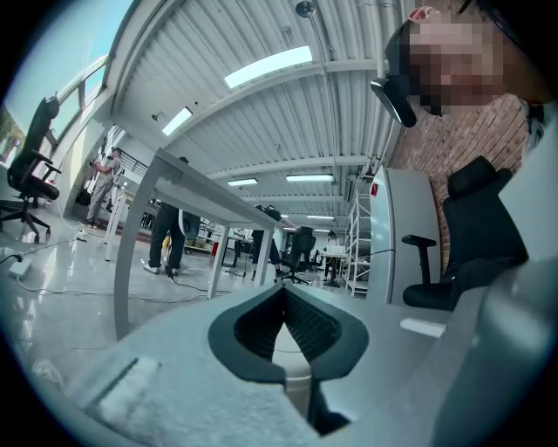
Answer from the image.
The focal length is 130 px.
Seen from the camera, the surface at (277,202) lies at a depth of 508 centimetres.
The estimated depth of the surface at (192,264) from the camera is 210 centimetres.
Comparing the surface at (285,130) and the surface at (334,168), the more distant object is the surface at (334,168).
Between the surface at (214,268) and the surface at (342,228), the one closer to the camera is the surface at (214,268).
